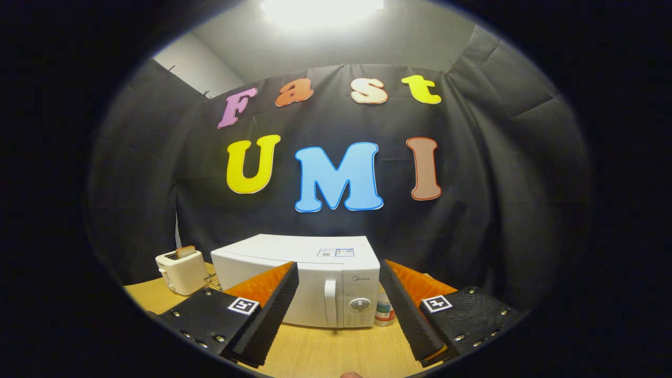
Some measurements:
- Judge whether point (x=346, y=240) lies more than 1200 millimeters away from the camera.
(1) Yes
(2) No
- 2
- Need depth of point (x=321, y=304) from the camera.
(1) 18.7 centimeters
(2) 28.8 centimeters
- 2
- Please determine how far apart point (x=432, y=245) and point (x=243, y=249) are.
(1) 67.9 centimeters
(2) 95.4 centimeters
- 1
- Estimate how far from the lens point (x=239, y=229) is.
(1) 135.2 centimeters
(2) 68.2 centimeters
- 2
